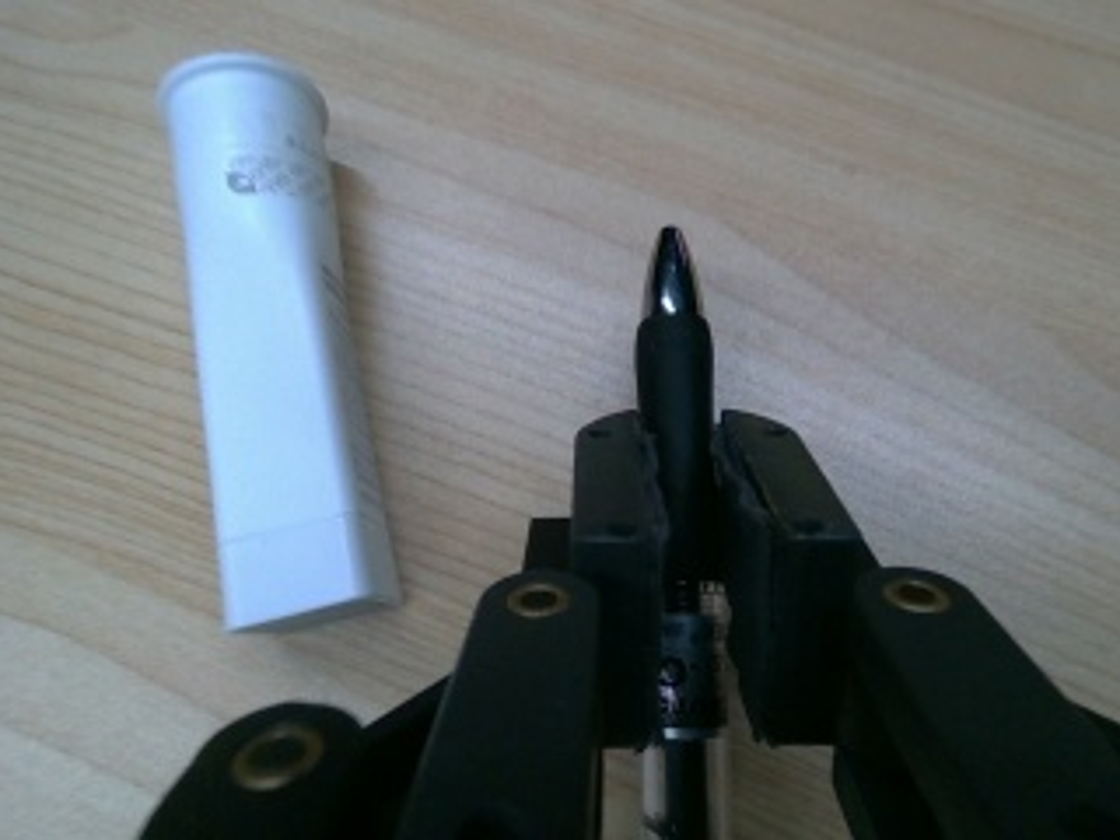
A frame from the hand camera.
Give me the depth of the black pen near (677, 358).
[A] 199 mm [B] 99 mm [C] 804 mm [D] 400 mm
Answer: [B] 99 mm
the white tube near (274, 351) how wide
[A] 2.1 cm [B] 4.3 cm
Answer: [A] 2.1 cm
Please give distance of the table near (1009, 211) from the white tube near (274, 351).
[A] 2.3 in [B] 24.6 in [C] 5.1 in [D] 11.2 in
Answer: [C] 5.1 in
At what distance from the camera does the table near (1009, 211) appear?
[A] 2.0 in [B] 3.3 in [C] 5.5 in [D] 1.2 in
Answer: [C] 5.5 in
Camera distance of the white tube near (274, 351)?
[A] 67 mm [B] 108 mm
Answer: [B] 108 mm
